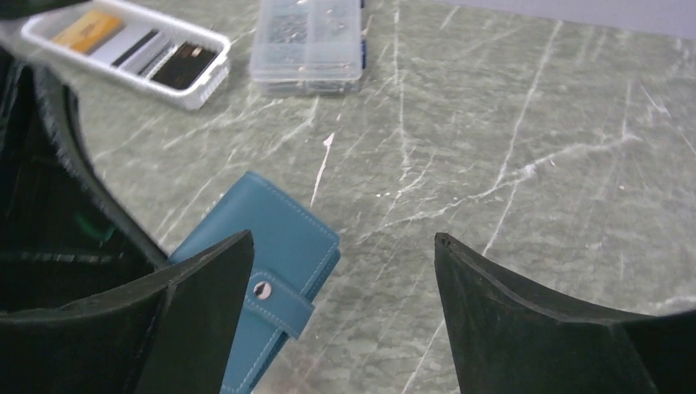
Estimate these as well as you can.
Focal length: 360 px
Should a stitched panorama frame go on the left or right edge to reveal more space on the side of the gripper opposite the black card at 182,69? right
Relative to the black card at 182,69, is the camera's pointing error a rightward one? yes
